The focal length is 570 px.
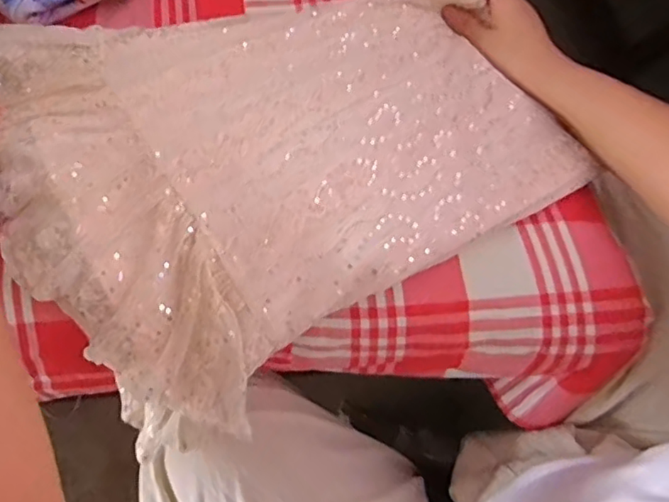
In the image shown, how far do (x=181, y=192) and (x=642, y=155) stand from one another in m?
0.347

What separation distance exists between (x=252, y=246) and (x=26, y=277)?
16.3cm

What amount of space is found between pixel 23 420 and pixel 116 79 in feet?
0.839

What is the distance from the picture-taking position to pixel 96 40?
16.76 inches

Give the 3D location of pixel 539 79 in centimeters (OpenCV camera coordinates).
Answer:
(17.0, -14.7, 49.7)

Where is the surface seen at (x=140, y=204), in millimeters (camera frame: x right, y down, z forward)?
(-140, -33, 395)

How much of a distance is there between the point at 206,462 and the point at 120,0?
1.355 feet

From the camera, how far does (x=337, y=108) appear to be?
44.1cm

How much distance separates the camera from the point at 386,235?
0.419m

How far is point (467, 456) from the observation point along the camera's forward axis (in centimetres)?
55.8

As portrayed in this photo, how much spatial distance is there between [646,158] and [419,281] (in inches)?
7.59

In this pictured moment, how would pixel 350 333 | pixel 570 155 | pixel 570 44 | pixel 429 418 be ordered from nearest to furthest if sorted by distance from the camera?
pixel 350 333 → pixel 570 155 → pixel 429 418 → pixel 570 44

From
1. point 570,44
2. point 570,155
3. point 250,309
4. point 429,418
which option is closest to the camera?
point 250,309

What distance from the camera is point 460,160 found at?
1.488 feet

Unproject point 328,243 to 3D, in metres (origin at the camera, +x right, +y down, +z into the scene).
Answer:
(-0.006, -0.006, 0.414)

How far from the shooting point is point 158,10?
1.616 feet

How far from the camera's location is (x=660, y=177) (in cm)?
45.9

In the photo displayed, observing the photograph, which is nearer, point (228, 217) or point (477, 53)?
point (228, 217)

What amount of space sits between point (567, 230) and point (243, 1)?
340mm

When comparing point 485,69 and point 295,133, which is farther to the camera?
point 485,69

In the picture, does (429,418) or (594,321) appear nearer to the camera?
(594,321)

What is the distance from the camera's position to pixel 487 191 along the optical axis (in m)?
0.450

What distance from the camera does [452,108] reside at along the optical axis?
0.472 meters
